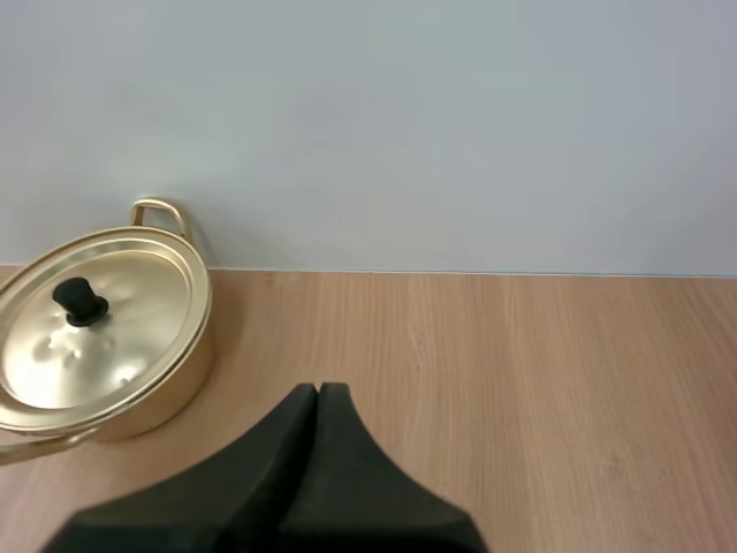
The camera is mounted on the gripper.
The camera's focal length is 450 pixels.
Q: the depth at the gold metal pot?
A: 30.0 cm
